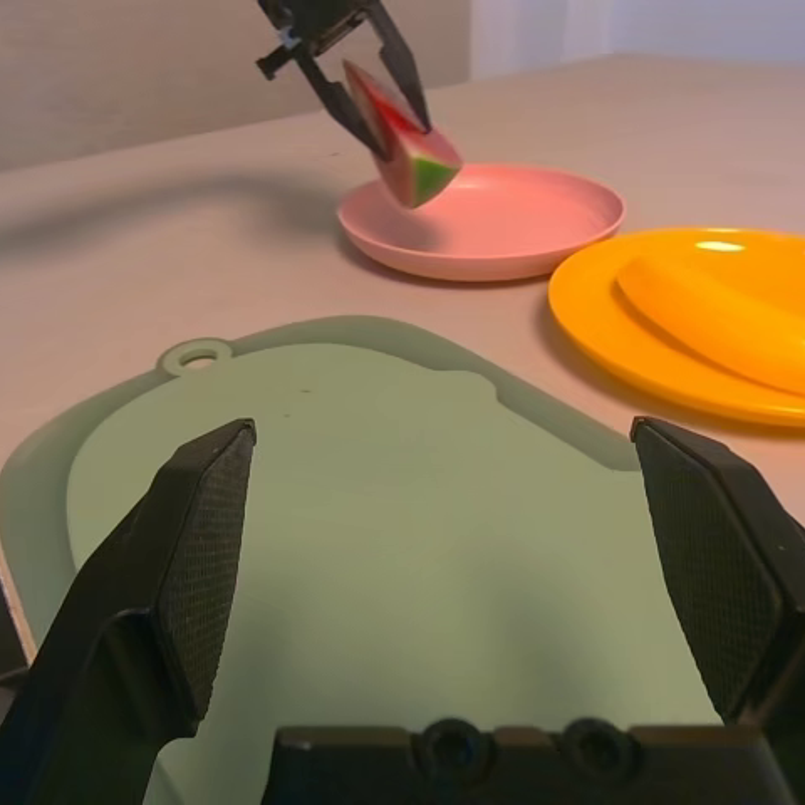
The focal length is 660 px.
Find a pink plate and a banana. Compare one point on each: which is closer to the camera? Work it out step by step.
Pink plate: at (508, 222), depth ≈ 45.6 cm
Banana: at (792, 353), depth ≈ 27.7 cm
Compare the depths: 27.7 < 45.6
Answer: banana
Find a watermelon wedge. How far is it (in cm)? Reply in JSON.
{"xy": [423, 163], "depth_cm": 38.2}
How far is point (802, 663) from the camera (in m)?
0.078
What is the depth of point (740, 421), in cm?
28.0
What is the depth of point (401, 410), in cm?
29.1
